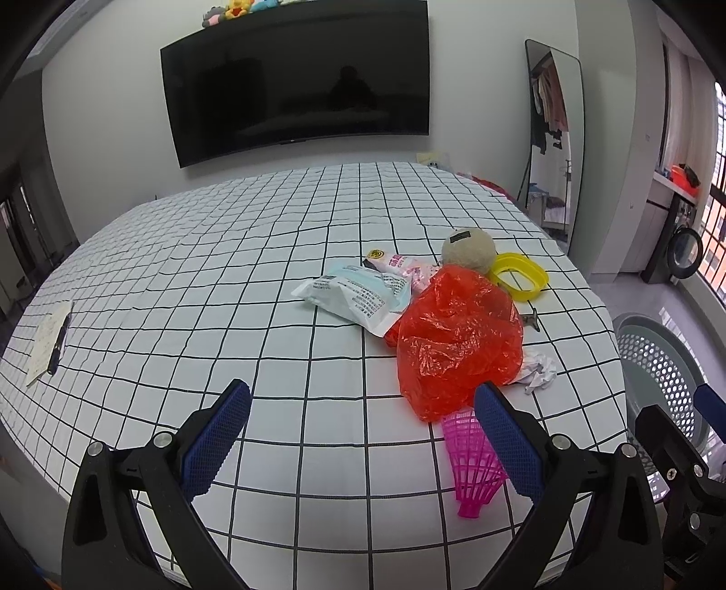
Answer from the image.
Q: is the checked bed seen at (272, 254) further away than 80 cm from cam
True or false?
A: False
Q: By what amount is the wall television seen at (295, 82) deeper than the checked table seen at (272, 282)?
A: 69 cm
Q: what is distance of pixel (447, 491) to the camera
A: 15 cm
Q: Please tell me the depth of the red bag seen at (458, 336) as seen from the camera.
A: 16 cm
Q: What distance is pixel (359, 357) from the camera at?
A: 24 cm
Q: Relative to the camera, is pixel (477, 328) nearer than pixel (325, 331)? True or false?
A: True
Q: Is pixel (197, 287) nearer than 10 cm to the camera or not? True or false?
A: False
